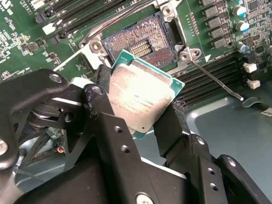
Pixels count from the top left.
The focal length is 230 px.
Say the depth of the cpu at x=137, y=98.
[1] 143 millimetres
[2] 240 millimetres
1
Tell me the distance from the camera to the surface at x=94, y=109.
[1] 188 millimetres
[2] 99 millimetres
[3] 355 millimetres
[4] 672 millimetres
2
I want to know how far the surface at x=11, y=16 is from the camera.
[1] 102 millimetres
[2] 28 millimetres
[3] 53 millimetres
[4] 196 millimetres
4
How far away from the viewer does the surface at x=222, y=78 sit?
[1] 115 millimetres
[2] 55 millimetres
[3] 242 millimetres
3
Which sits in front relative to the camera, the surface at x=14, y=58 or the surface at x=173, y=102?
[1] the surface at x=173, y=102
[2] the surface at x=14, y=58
1
